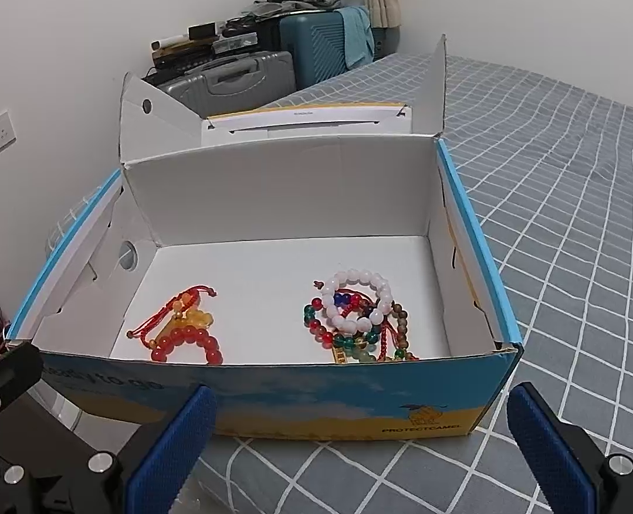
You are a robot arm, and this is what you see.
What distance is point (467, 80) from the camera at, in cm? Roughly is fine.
95
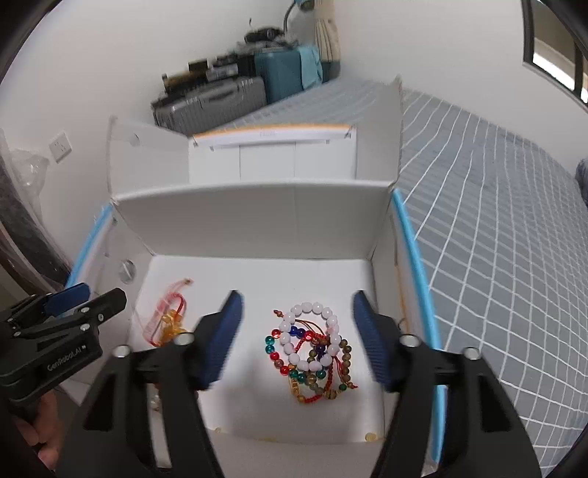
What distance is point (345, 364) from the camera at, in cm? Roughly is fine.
20
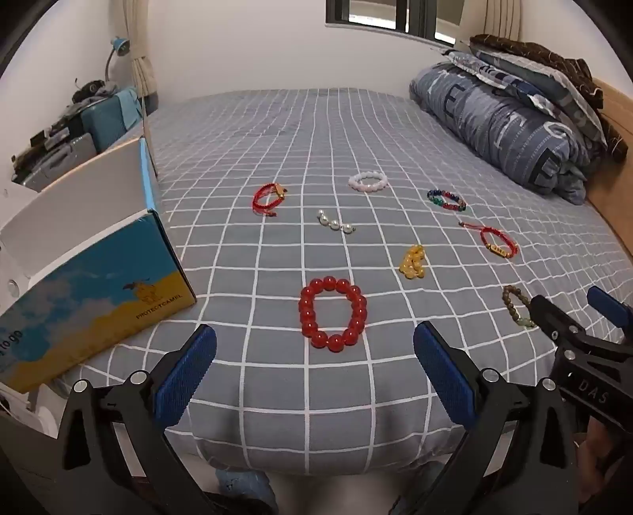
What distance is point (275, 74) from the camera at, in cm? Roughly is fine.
95
